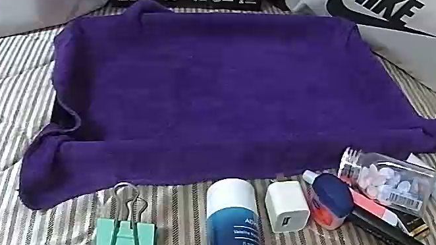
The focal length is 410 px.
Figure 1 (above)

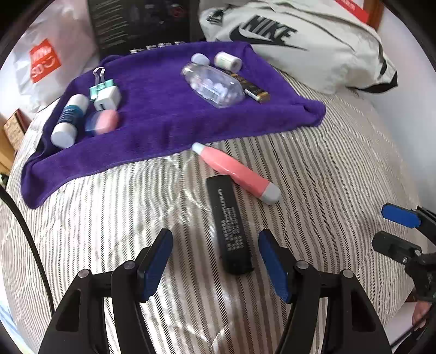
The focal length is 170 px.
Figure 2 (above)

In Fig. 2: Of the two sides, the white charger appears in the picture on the left.
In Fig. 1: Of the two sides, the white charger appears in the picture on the right.
